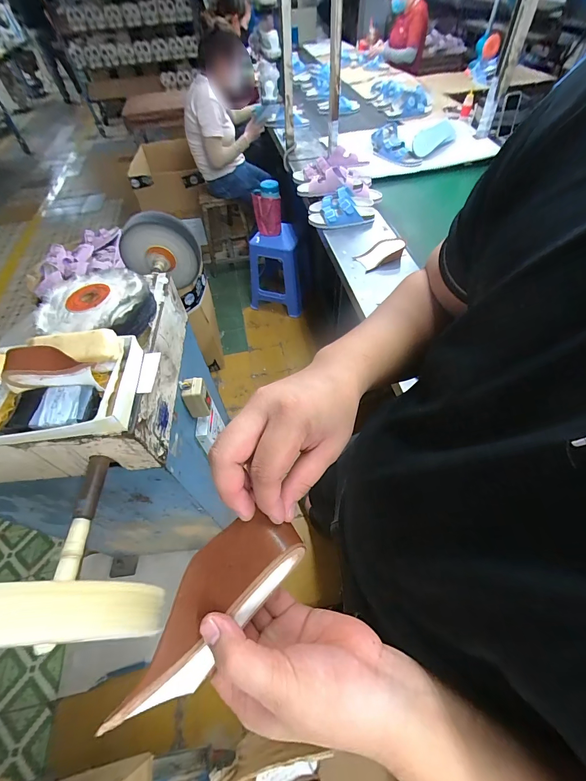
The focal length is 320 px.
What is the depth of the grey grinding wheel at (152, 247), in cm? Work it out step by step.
Endpoints: (121, 230), (203, 265)
Actual size ≈ 26.9 cm
Apparent size = sqrt((203 - 121)^2 + (265 - 230)^2) = 89 px
Depth = focal length * actual size / apparent size = 320 * 26.9 / 89 = 96.7 cm
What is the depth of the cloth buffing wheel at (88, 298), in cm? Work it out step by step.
Endpoints: (37, 305), (156, 308)
Actual size ≈ 25.0 cm
Apparent size = sqrt((156 - 37)^2 + (308 - 305)^2) = 119 px
Depth = focal length * actual size / apparent size = 320 * 25.0 / 119 = 67.2 cm
